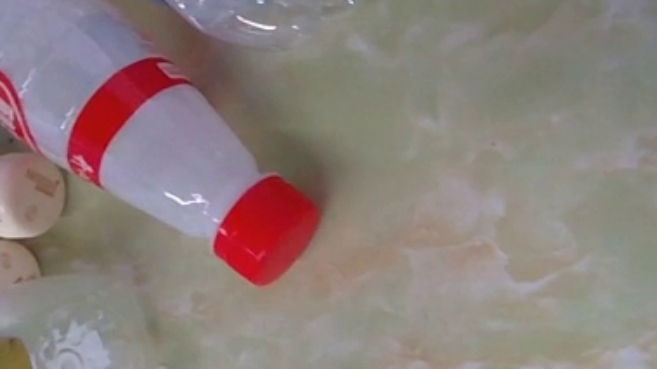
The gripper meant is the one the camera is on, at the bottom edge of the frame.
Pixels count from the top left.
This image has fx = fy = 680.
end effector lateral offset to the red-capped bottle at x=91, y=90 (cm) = 8.4 to the left
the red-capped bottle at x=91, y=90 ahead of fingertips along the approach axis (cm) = 12.3
